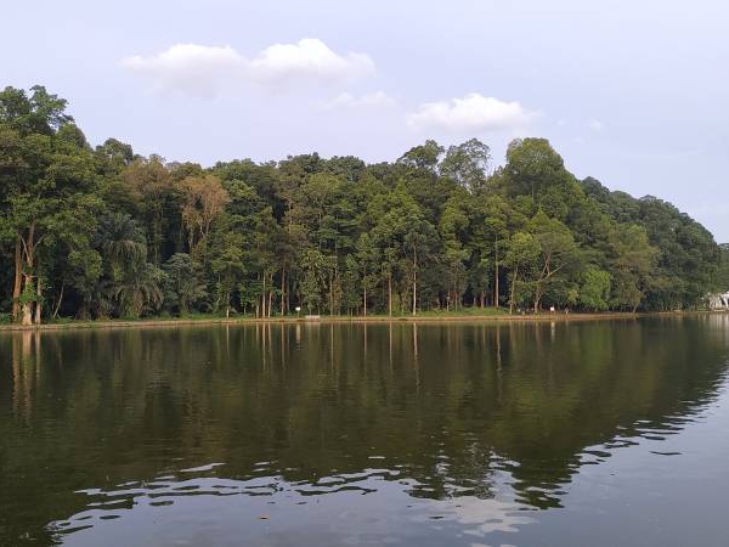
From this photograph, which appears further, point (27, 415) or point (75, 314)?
point (75, 314)

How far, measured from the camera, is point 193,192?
2489 inches

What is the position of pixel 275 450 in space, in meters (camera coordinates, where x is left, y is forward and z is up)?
(1.57, 11.81, -3.10)

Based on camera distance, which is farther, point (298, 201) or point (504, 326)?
point (298, 201)

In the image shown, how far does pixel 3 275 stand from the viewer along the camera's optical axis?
2042 inches

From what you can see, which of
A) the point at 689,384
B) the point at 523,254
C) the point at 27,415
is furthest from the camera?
the point at 523,254

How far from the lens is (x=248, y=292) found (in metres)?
65.2

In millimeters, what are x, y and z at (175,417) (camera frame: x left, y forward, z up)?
(4115, 14573, -3137)

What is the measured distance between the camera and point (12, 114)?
4876 centimetres

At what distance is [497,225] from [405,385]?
2206 inches

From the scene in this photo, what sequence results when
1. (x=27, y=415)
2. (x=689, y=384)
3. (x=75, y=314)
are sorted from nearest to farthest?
(x=27, y=415) → (x=689, y=384) → (x=75, y=314)

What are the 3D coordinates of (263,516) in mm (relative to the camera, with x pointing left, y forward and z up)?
(1273, 8444, -3038)

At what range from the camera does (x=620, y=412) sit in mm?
15878

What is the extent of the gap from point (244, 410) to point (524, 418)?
20.4 ft

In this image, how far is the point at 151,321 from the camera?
5445 centimetres

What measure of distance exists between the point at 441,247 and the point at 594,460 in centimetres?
6094

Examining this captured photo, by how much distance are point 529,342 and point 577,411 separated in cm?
2222

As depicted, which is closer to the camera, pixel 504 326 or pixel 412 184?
pixel 504 326

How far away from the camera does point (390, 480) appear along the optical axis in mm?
10027

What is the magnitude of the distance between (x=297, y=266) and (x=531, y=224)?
1081 inches

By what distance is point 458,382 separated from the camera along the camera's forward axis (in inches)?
805

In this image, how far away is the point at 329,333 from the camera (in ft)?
148

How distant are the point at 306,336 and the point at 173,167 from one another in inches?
1223
